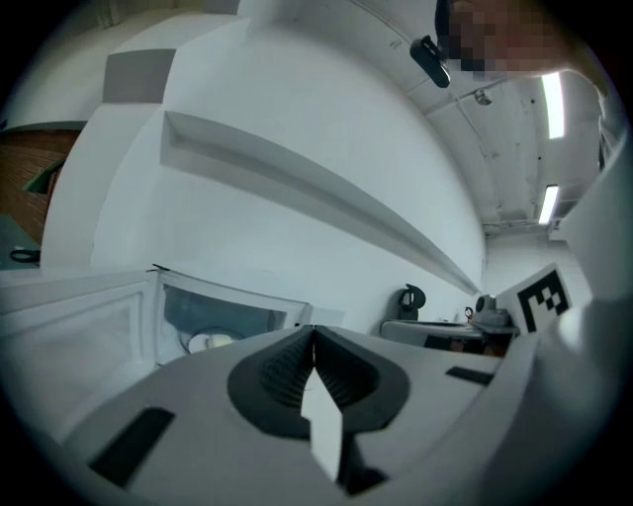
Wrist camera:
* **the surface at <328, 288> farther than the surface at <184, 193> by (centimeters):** 25
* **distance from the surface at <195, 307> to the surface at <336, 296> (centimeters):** 60
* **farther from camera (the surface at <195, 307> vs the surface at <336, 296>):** surface at <336, 296>
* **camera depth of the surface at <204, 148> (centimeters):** 45
